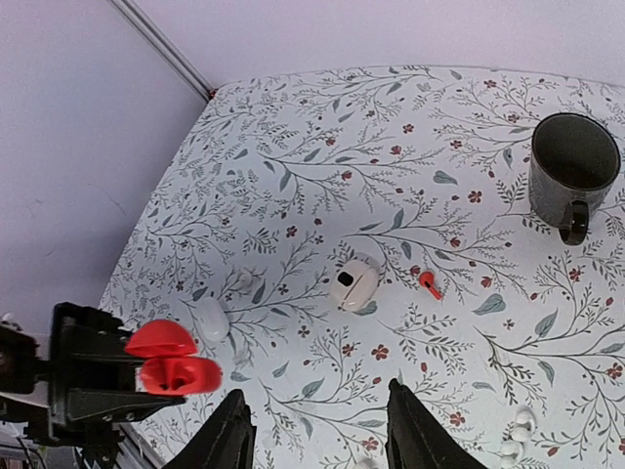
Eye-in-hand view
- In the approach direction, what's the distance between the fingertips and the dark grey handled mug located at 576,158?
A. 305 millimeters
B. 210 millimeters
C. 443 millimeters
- B.
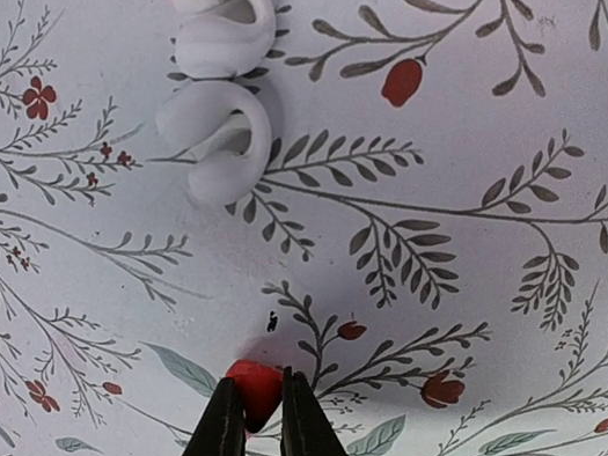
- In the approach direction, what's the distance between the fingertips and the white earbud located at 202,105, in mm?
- 17 millimeters
